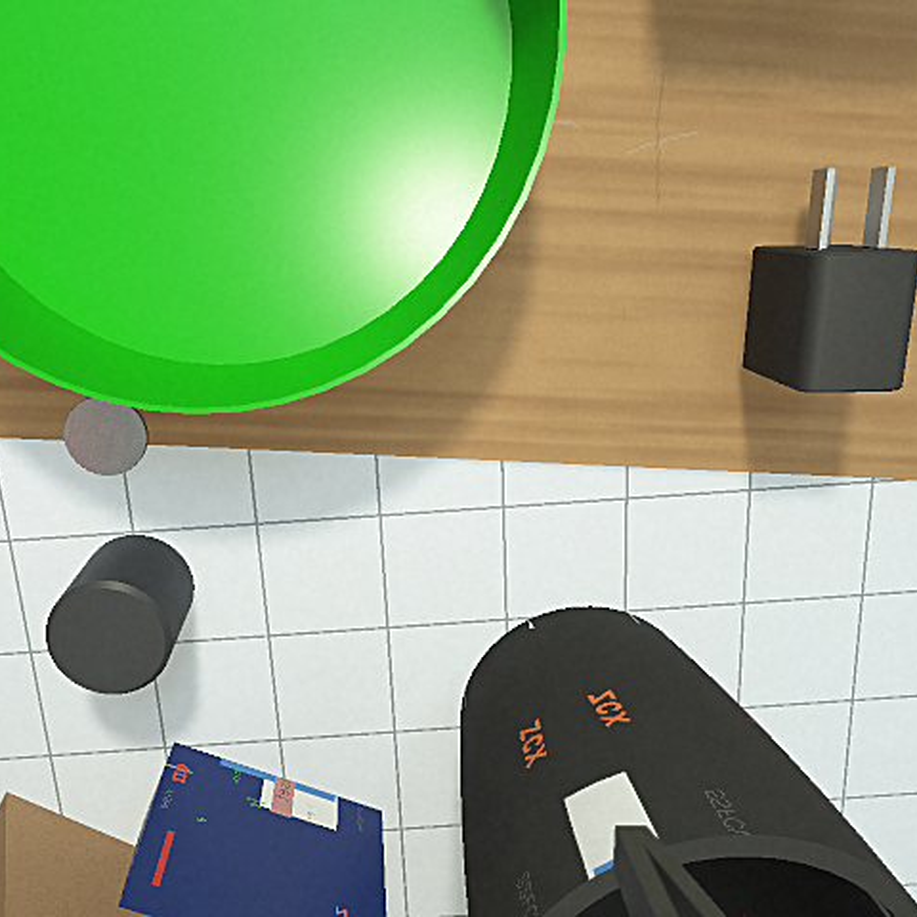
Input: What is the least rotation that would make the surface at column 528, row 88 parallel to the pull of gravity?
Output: ~7 deg.
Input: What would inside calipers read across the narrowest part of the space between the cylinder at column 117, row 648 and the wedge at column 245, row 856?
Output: ~34 mm.
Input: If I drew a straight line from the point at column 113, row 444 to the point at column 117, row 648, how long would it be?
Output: ~51 mm.
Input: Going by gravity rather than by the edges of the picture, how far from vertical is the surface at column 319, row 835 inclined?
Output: ~0 deg.
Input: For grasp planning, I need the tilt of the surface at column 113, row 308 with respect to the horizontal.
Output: ~0 deg.
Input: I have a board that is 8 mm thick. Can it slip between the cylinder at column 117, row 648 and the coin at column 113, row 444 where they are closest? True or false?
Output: True.
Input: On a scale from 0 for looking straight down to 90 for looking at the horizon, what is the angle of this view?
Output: ~17 deg.
